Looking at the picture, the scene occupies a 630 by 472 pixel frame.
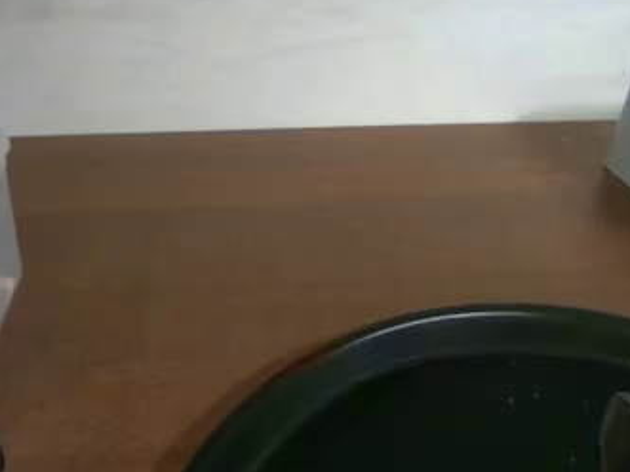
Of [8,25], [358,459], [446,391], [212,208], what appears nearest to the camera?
[358,459]

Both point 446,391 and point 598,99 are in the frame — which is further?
point 598,99

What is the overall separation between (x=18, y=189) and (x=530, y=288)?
404 mm

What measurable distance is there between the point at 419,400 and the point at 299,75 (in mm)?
374

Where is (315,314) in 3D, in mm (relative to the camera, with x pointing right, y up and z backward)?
(0, -48, -379)

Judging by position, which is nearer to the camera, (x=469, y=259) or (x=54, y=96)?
(x=469, y=259)

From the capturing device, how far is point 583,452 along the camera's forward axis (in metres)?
0.297

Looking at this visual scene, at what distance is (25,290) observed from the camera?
39.2 centimetres

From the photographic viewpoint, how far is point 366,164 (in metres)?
0.556

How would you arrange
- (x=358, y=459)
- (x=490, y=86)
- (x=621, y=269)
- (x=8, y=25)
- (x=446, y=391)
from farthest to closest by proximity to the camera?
1. (x=490, y=86)
2. (x=8, y=25)
3. (x=621, y=269)
4. (x=446, y=391)
5. (x=358, y=459)

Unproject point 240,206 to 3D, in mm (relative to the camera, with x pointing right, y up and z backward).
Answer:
(-59, 24, -488)

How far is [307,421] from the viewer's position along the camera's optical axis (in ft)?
1.003

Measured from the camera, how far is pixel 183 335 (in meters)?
0.359

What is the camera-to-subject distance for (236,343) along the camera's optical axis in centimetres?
35.6

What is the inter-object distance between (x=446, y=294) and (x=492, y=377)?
0.250 ft

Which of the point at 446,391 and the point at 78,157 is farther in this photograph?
the point at 78,157

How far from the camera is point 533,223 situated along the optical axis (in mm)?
475

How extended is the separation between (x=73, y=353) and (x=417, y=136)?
39.2 centimetres

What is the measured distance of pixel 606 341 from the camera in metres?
0.347

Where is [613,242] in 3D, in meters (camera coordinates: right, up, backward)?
(0.219, -0.005, -0.456)

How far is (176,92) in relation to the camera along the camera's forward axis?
1.935ft

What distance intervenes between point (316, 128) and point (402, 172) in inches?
4.75

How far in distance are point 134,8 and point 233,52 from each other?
96 mm
